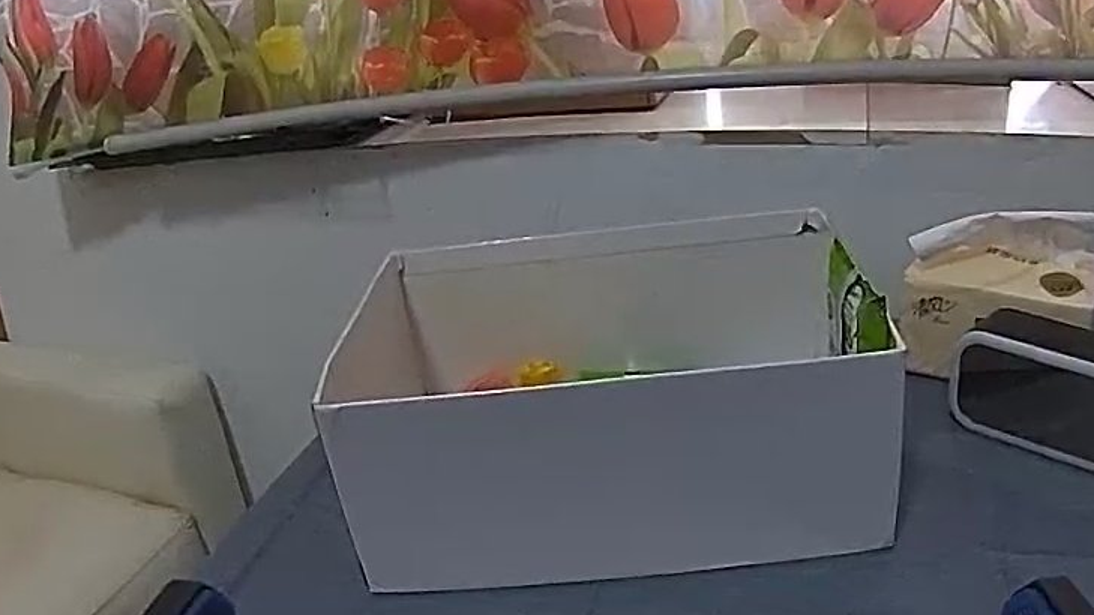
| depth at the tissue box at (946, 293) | 57.8 centimeters. |
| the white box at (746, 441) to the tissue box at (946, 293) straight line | 22.8 centimeters. |
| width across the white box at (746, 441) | 27.7 centimeters. |
